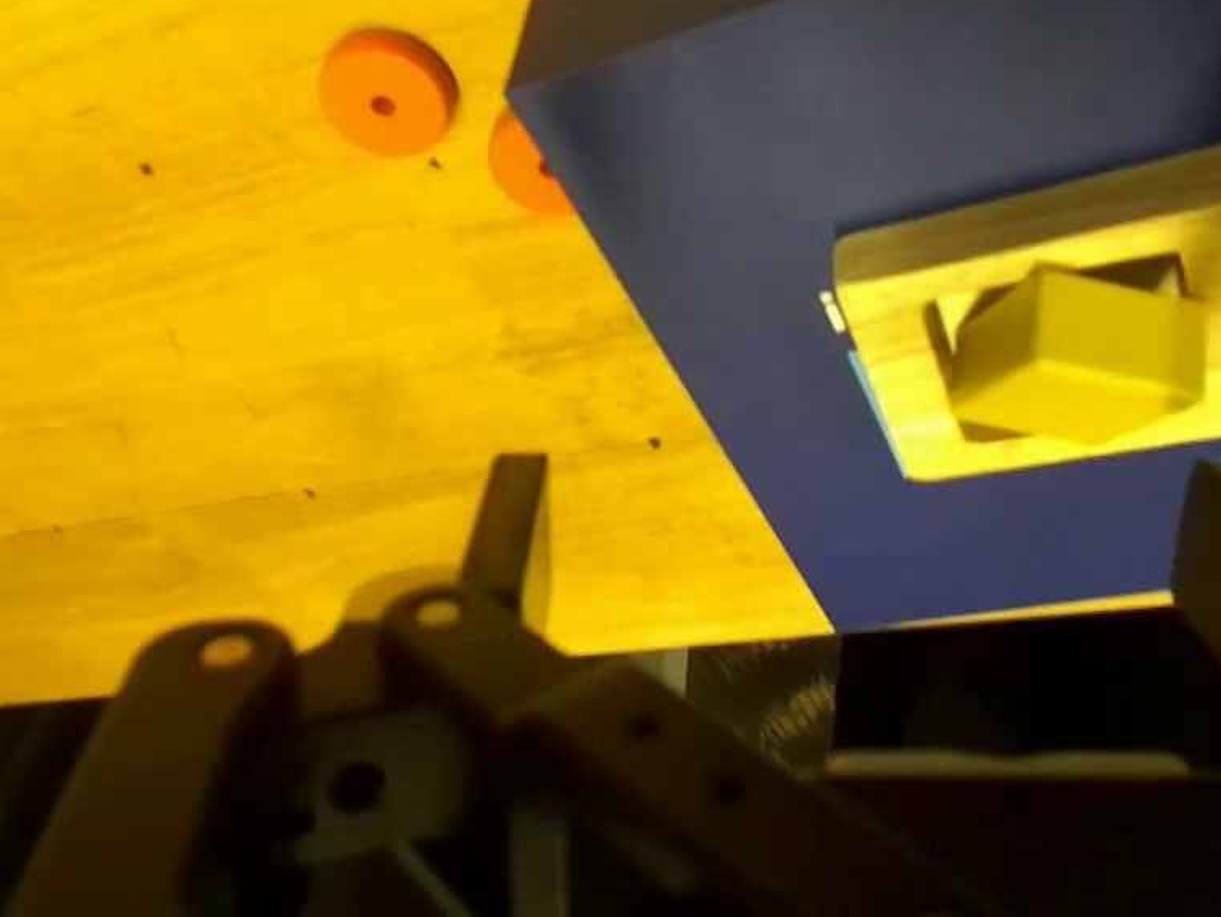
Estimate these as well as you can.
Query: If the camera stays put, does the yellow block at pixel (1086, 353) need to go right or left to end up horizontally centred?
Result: left
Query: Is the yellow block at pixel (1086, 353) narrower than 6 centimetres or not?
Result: yes
